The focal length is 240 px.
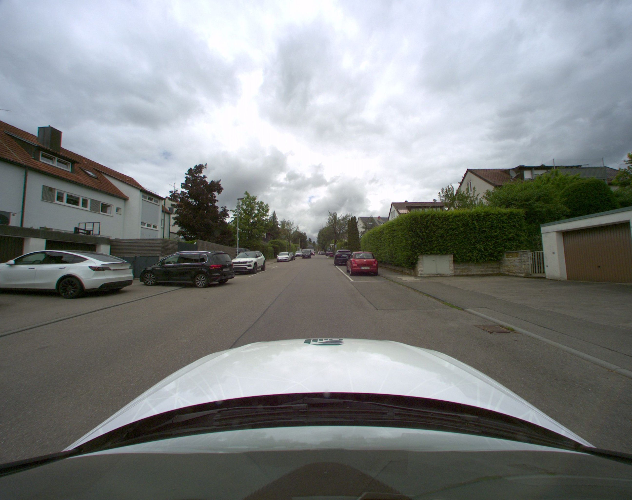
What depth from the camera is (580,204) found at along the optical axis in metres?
14.3

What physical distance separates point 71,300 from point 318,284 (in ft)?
28.6

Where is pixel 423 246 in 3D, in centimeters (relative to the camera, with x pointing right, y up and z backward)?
(584, 13, -1333)

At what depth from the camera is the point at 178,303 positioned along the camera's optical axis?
7497 mm

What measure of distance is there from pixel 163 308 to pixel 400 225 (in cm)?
1242

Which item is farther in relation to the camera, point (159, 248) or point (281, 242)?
point (281, 242)

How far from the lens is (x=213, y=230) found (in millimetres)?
32564

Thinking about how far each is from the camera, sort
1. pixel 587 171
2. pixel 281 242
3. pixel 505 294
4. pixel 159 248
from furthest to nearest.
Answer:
pixel 281 242 > pixel 587 171 > pixel 159 248 > pixel 505 294

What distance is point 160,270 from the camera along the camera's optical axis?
36.6 feet

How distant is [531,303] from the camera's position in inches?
257

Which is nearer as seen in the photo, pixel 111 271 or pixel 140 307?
pixel 140 307

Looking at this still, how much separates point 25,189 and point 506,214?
94.8 feet

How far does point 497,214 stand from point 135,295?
18187 millimetres

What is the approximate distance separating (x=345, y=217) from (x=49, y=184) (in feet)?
124

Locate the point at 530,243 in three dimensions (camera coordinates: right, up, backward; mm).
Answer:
(12599, 298, -14162)

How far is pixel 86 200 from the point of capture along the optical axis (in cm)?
1847

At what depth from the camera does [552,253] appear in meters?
10.8

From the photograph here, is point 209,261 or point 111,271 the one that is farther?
point 209,261

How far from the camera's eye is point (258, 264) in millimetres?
17603

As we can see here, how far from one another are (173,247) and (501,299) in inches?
672

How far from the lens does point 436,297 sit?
735 cm

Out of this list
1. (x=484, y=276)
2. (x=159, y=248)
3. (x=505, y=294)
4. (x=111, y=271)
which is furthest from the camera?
(x=159, y=248)

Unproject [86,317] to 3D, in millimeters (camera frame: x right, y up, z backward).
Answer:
(-6034, -1748, -6090)
